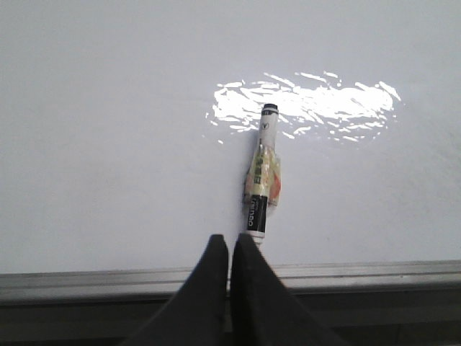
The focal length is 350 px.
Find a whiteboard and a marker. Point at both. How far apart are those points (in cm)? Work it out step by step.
Whiteboard: at (132, 102), depth ≈ 32.2 cm
Marker: at (263, 176), depth ≈ 28.3 cm
Offset across the image ≈ 13.2 cm
Depth offset = 32.2 − 28.3 = 3.9 cm
Distance = √(offset across the image² + depth offset²) = √(13.2² + 3.9²) = 13.8 cm
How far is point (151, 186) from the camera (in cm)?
29.7
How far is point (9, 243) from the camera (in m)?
0.271
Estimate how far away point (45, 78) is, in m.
0.322
